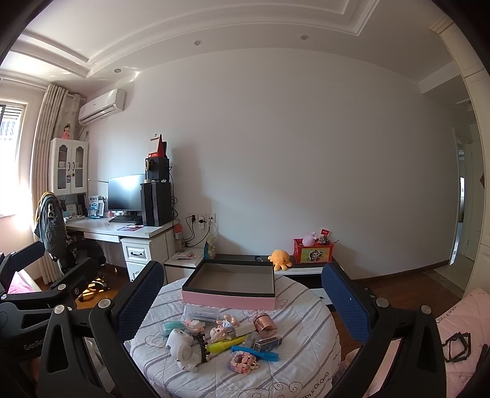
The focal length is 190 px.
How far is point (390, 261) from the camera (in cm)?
162.6
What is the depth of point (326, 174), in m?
1.628
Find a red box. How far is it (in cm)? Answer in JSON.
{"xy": [312, 251], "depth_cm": 149.6}
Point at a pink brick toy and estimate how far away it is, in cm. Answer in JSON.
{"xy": [242, 363], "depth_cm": 28.3}
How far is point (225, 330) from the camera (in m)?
0.370
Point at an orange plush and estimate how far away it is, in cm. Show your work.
Location: (278, 259)
Edges: (274, 250), (286, 270)
Apparent size = √((286 − 274)² + (270 − 250)²) = 23 px
Actual size ≈ 18.7 cm
Depth = focal length × actual size / apparent size = 190 × 18.7 / 23 = 154.5 cm
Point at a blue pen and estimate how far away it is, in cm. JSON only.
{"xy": [255, 352], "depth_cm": 31.2}
